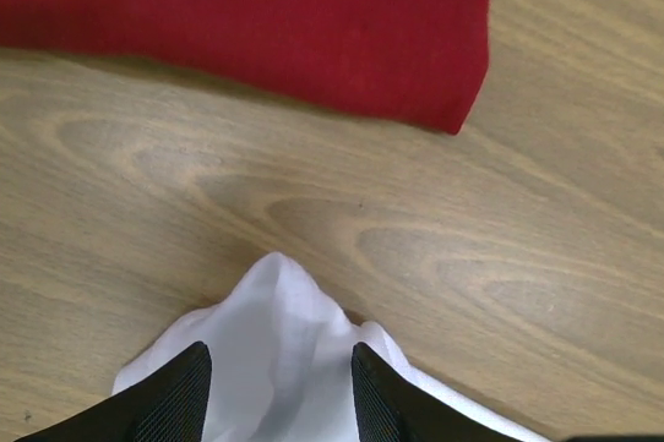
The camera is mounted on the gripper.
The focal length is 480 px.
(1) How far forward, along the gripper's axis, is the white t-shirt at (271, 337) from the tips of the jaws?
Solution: 1.4 cm
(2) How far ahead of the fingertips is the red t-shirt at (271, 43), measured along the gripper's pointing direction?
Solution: 7.0 cm
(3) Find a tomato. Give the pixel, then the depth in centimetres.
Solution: can't see any tomato
